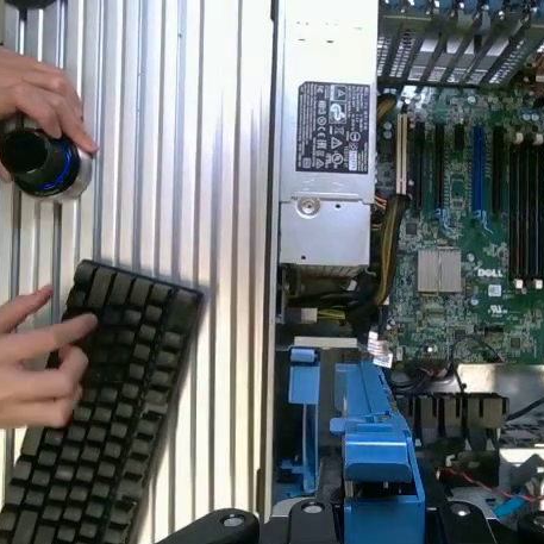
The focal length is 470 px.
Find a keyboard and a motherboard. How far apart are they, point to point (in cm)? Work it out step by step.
Keyboard: at (75, 488), depth ≈ 44.5 cm
Motherboard: at (531, 249), depth ≈ 48.4 cm
Difference across the image ≈ 50.9 cm
Depth difference = 48.4 - 44.5 = 3.9 cm
Distance = √(difference across the image² + depth difference²) = √(50.9² + 3.9²) = 51.0 cm
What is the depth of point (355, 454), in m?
0.112
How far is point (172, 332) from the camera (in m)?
0.450
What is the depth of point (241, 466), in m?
0.480
